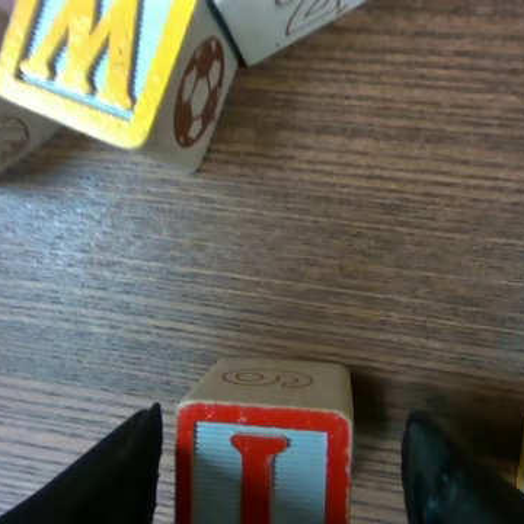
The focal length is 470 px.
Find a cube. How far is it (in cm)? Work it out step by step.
Position in the image: (265, 427)
Opposite edges: (176, 441), (351, 441)
Size in pixels = 351 - 176 = 175 px
Actual size ≈ 3.0 cm
Distance from the camera = focal length · actual size / size in pixels = 470 · 3.0 / 175 = 8.1 cm
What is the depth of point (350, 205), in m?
0.11
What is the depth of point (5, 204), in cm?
11.7
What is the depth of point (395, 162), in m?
0.11
